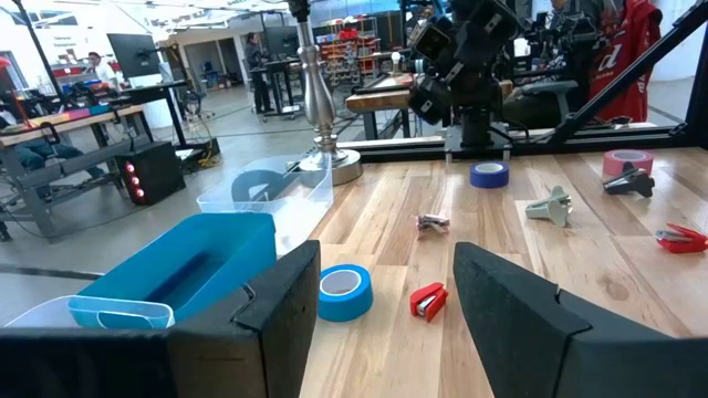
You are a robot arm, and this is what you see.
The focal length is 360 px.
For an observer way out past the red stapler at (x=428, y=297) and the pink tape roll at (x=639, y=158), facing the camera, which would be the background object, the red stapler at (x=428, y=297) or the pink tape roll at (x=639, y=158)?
the red stapler
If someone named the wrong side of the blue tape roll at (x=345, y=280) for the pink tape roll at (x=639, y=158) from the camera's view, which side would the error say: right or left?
left
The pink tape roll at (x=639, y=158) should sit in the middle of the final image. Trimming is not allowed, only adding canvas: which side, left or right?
right
